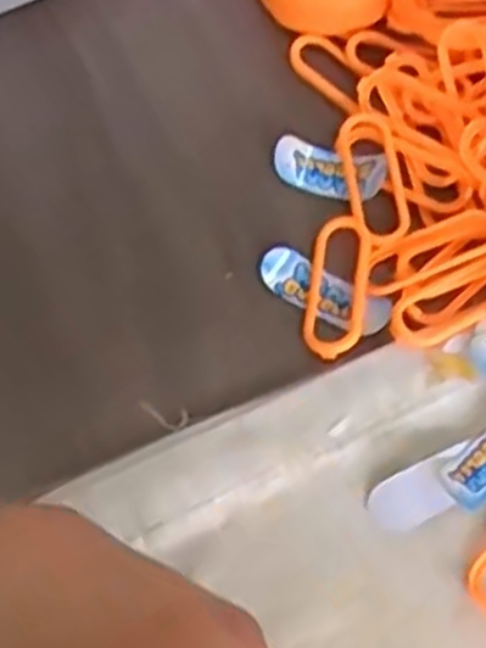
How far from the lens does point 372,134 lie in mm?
359

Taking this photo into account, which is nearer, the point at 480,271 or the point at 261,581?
the point at 261,581

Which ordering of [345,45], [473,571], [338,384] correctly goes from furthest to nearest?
[345,45] > [338,384] > [473,571]

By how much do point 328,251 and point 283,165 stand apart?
3.8 centimetres

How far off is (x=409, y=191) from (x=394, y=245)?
0.025 m

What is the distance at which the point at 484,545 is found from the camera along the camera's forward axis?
0.961 feet

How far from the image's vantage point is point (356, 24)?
38.6 centimetres

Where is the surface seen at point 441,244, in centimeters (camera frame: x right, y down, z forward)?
(7.1, -2.8, 33.7)

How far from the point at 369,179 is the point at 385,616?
155mm

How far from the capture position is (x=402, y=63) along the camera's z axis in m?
0.364

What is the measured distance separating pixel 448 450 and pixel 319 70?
0.546ft

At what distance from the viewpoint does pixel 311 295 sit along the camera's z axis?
13.19 inches

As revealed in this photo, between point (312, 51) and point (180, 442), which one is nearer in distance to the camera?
point (180, 442)

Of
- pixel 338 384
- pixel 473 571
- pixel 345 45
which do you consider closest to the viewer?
pixel 473 571

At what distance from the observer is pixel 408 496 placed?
0.298 m

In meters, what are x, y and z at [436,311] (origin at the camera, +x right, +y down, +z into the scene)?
(0.068, -0.004, 0.331)

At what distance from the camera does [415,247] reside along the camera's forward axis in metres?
0.338

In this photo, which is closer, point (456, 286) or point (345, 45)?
point (456, 286)

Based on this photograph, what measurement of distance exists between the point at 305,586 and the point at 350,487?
1.36 inches

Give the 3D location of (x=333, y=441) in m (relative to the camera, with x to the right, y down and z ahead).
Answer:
(0.029, 0.038, 0.309)

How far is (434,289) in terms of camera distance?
1.080 ft

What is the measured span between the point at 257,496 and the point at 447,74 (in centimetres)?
17.6

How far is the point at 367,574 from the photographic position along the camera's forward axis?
11.50 inches
